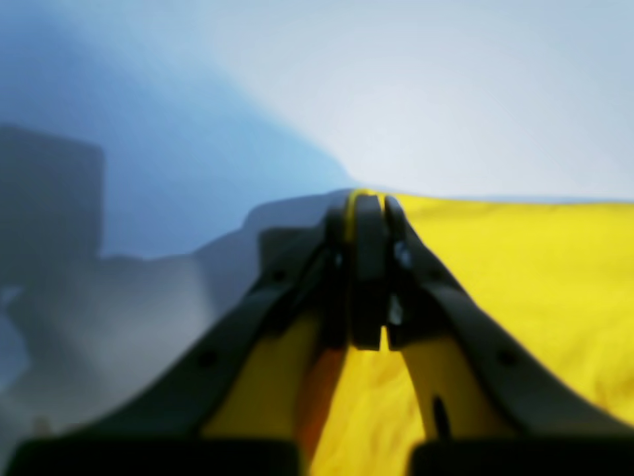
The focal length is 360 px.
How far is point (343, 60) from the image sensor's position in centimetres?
11.5

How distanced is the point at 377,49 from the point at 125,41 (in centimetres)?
7.5

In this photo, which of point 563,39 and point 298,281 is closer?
point 298,281

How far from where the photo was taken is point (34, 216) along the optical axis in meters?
0.118

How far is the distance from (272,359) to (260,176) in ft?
0.216

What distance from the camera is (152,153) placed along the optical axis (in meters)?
0.118

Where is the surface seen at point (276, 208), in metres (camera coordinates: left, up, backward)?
(0.013, 0.010, -0.125)

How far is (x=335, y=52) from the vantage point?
0.115 m

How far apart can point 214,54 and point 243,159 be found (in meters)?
0.032

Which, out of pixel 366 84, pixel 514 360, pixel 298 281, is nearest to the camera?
pixel 514 360

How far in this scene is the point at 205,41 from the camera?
11.3 centimetres

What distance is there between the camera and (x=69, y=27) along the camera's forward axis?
0.357ft

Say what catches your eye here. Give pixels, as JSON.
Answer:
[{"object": "t-shirt", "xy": [592, 298]}, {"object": "table", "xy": [526, 99]}]

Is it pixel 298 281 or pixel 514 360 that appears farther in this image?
pixel 298 281

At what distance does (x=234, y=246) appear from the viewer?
126 mm

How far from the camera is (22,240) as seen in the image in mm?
119

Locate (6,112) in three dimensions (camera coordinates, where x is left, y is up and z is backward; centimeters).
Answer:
(8.7, 3.5, -11.2)

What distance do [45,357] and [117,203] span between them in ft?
0.184
